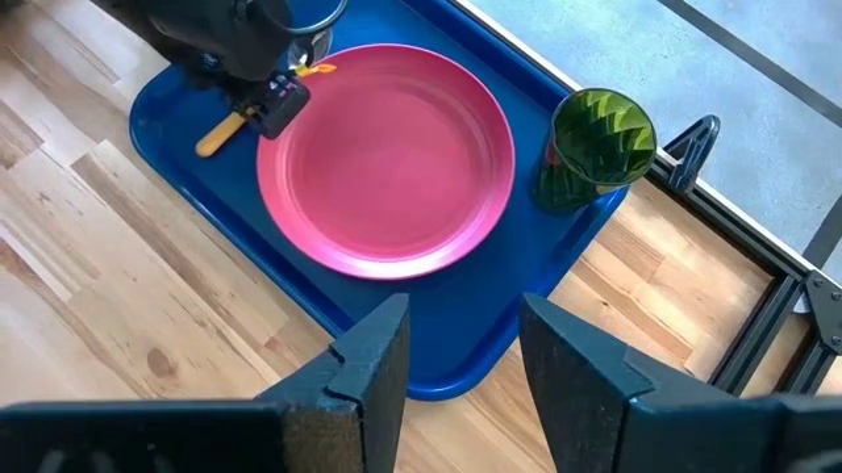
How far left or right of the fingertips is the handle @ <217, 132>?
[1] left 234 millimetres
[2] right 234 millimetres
1
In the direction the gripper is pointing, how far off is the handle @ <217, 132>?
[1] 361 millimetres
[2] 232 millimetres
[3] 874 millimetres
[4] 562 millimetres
1
